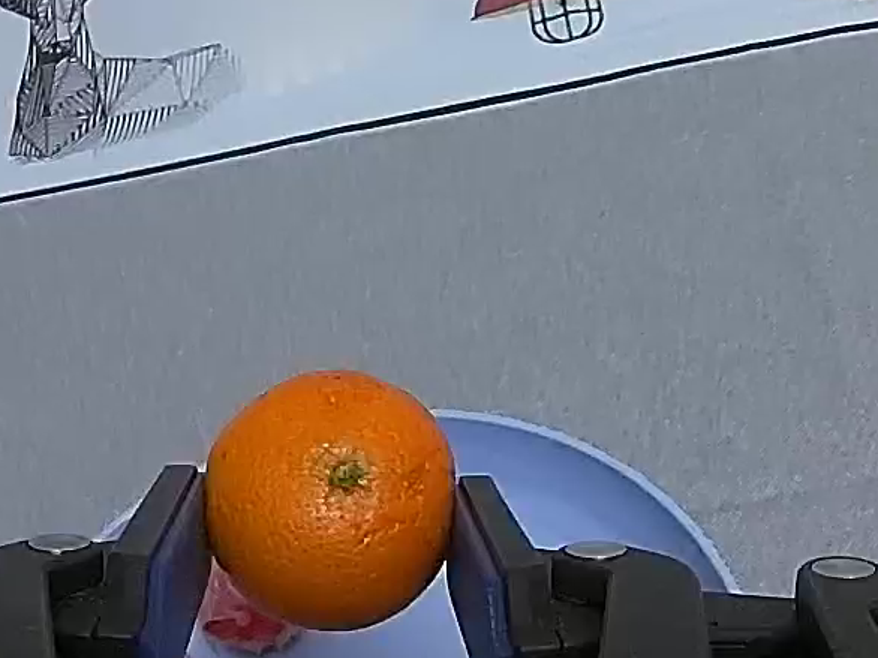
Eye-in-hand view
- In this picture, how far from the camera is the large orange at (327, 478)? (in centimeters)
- Roughly 12.8 centimeters
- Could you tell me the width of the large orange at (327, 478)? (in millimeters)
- Roughly 29 millimeters
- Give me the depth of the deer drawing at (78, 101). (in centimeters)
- Roughly 54.2 centimeters
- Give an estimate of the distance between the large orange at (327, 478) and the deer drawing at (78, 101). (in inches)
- Roughly 17.4 inches
